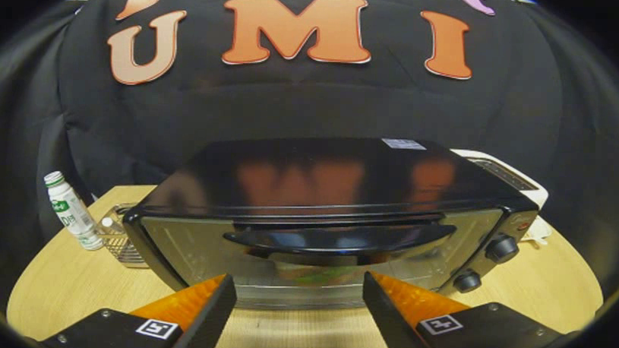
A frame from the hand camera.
Q: Report the depth value at the black toaster oven at (330, 221). Answer in centimeters. Format: JSON
A: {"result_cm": 15.8}
Q: Range to the spot at (352, 248) (centimeters)? Format: JSON
A: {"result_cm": 14.2}
Q: Need the closer of the spot at (348, 341) and the spot at (325, 252) to the camera. Format: JSON
A: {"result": "spot at (325, 252)"}
